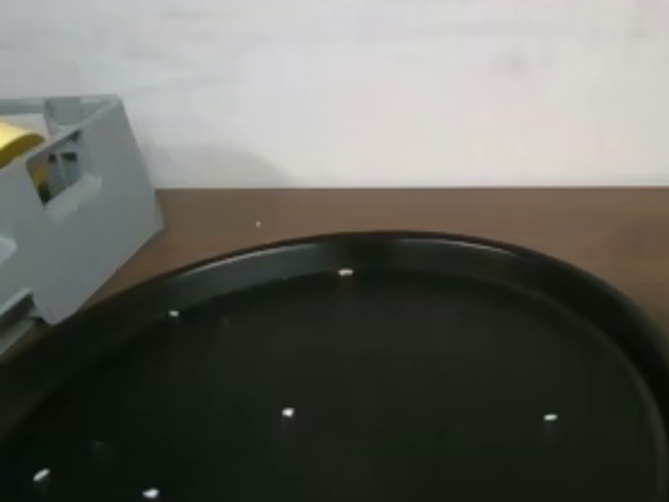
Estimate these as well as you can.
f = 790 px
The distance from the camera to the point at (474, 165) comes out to 62.1 cm.
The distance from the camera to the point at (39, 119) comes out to 65.3 cm.
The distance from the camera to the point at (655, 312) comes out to 43.0 cm.
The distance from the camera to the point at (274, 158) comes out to 67.7 cm.
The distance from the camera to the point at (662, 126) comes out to 56.0 cm.
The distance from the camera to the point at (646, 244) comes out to 50.0 cm.
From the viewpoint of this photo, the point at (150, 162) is 71.6 cm away.
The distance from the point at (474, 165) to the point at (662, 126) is 14.8 cm.
